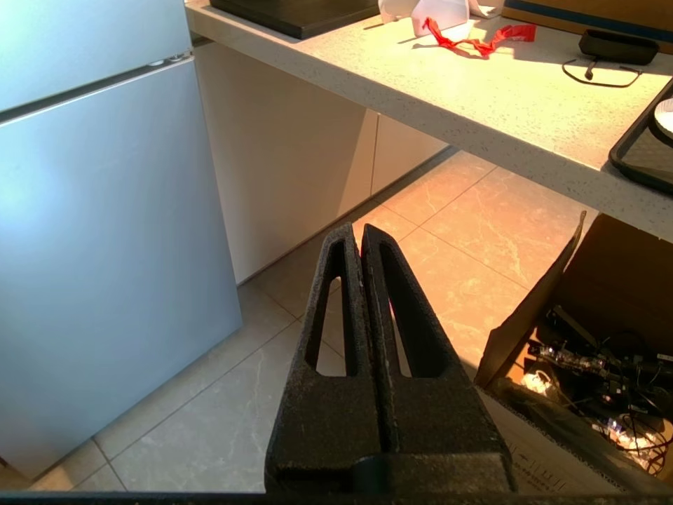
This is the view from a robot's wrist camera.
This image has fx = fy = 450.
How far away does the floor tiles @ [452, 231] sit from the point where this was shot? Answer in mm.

In camera coordinates, the floor tiles @ [452, 231] has a depth of 1604mm.

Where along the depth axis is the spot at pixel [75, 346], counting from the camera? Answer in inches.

The depth of the spot at pixel [75, 346] is 34.7in.

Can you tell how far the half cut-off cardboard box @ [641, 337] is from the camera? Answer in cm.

From the lens, the half cut-off cardboard box @ [641, 337] is about 114.6cm away.

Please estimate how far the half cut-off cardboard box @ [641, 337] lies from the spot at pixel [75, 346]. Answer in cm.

A straight line from the half cut-off cardboard box @ [641, 337] to the spot at pixel [75, 346] would be 132.0cm long.

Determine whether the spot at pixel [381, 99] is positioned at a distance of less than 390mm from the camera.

No

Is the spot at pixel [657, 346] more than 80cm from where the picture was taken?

Yes

